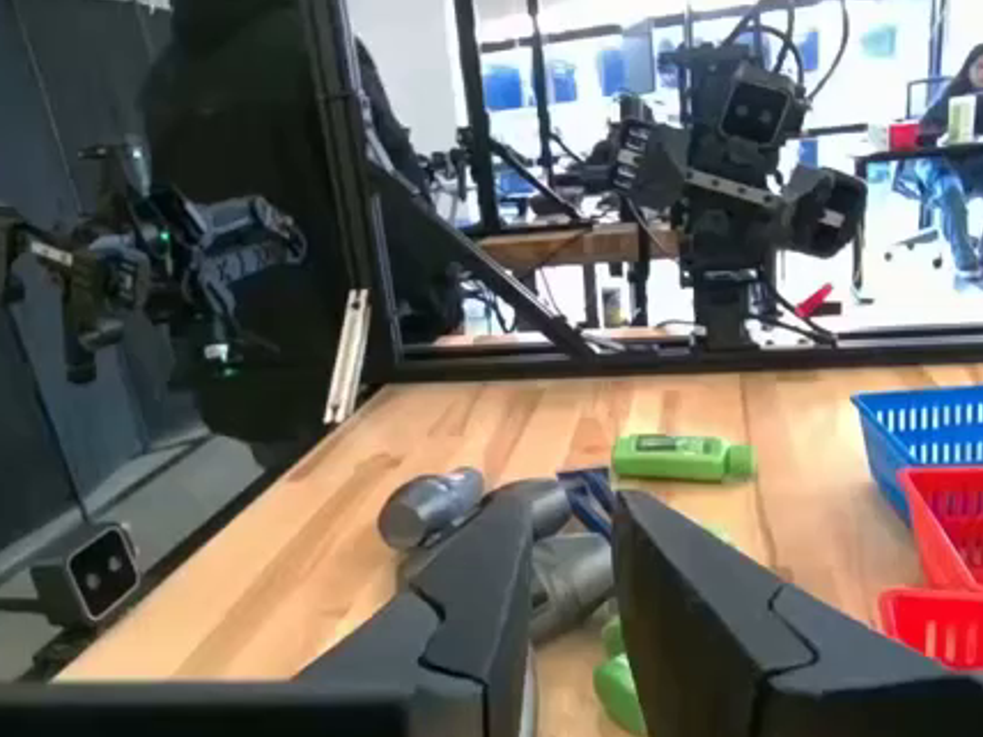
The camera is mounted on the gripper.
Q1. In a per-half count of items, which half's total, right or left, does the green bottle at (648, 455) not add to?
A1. Left.

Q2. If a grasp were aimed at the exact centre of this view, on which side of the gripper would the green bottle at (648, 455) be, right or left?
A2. Right.

